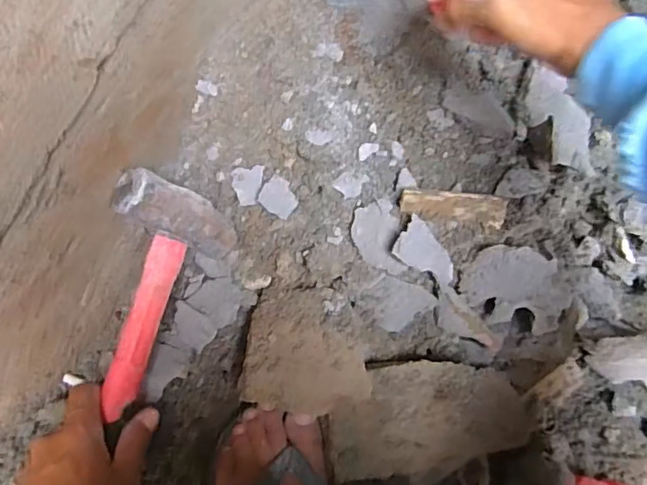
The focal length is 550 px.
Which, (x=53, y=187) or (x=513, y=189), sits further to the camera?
(x=513, y=189)

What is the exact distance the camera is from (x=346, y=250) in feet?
1.61

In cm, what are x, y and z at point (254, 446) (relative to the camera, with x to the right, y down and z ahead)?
(-6.1, 17.9, 48.4)

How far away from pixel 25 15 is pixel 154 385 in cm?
31.5

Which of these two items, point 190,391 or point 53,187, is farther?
point 190,391

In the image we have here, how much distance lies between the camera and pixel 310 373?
1.511 feet

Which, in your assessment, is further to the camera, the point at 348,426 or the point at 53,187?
the point at 348,426

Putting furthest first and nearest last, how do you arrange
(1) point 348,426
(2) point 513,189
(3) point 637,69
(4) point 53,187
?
1. (2) point 513,189
2. (1) point 348,426
3. (4) point 53,187
4. (3) point 637,69

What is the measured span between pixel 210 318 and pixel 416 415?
0.20 m

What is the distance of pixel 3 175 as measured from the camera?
0.32 metres

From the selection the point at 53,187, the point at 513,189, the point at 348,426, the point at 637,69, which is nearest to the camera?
the point at 637,69

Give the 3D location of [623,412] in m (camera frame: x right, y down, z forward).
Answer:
(0.318, 0.181, 0.585)

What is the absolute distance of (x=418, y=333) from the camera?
0.54m

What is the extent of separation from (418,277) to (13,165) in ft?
1.11

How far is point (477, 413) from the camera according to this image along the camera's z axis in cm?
50.9

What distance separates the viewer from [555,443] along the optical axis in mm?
591

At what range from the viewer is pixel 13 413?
1.549ft

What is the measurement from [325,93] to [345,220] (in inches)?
4.85

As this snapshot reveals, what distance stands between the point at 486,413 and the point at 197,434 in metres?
0.27

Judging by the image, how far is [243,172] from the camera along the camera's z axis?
50.0 centimetres

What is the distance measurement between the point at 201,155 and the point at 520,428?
0.39 m

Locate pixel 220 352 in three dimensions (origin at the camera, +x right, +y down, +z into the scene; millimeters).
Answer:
(-93, 100, 500)

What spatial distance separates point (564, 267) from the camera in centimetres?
50.5
